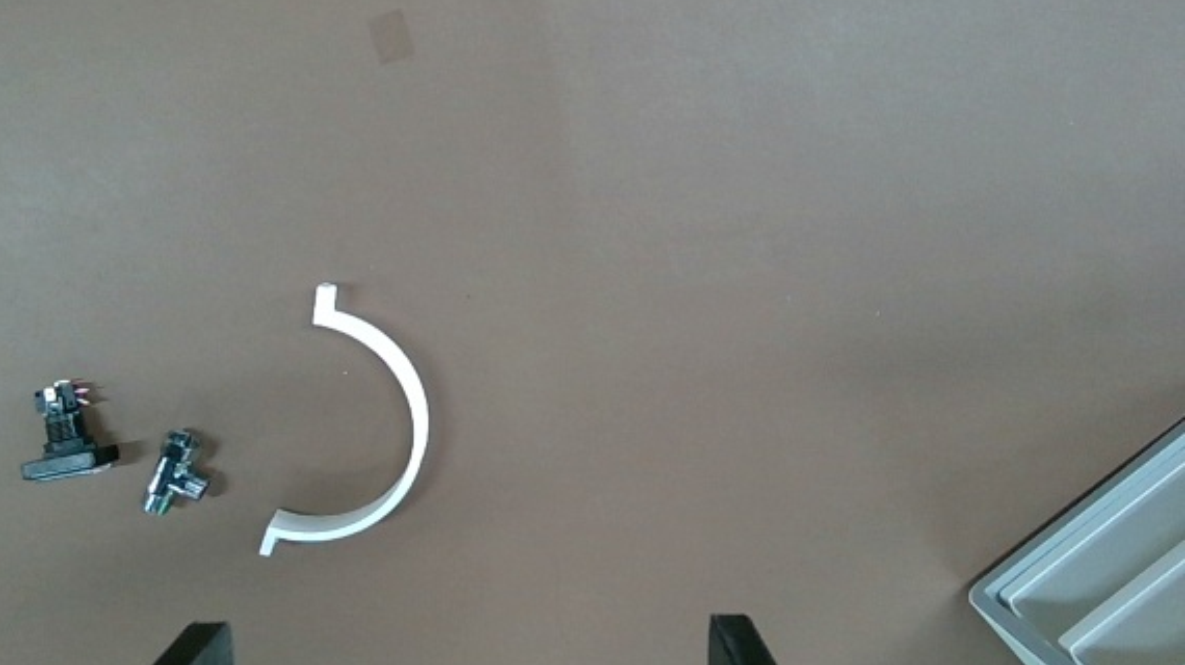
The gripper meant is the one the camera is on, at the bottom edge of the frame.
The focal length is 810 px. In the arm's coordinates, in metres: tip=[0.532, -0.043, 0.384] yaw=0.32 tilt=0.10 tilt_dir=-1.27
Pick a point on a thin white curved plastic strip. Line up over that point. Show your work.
Thin white curved plastic strip: at (292, 526)
Spot straight below the gripper: (511, 319)
Gap right in the picture ≈ -0.157 m
Gap up in the picture ≈ -0.140 m
Picture right, in the arm's axes = (cos(yaw), sin(yaw)) = (cos(0.32), sin(0.32)) = (0.949, 0.315)
Picture up, in the arm's axes = (-sin(yaw), cos(yaw)) = (-0.315, 0.949)
Move = gap right × picture right + gap up × picture up = -0.157 × (0.949, 0.315) + (-0.140) × (-0.315, 0.949) = (-0.105, -0.182) m
New position = tip + move = (0.532, -0.043) + (-0.105, -0.182) = (0.427, -0.225) m
Length of the move = √((-0.105)² + (-0.182)²) = 0.210 m
Lined up to begin with (within 0.02 m)? 0.210 ≥ 0.02, so no
